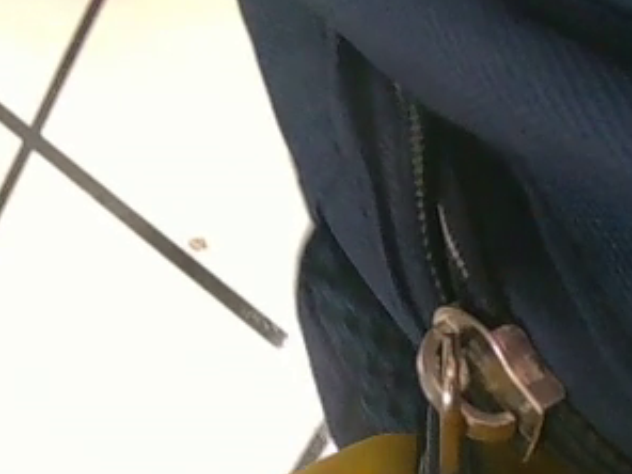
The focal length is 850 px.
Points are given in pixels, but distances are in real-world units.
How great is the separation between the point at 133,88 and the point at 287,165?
0.044 meters

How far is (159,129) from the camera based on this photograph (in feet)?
0.616

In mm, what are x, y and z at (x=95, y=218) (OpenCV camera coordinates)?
(-49, -4, 196)

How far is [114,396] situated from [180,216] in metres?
0.043

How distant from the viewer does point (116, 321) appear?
0.193m

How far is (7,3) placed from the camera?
0.694 feet

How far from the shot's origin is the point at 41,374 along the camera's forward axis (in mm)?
204

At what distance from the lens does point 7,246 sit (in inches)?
8.26

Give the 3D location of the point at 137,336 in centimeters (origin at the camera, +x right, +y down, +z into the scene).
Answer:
(-3.8, 2.1, 19.0)

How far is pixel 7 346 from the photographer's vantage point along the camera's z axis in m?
0.210

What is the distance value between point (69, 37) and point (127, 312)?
0.066m

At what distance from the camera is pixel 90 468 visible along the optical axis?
0.645 ft

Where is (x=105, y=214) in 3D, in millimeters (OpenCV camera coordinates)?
(-46, -5, 195)

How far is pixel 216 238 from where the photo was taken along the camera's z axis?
0.180 metres

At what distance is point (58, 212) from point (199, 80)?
4.8cm

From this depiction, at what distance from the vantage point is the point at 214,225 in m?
0.180

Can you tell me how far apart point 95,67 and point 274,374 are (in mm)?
82
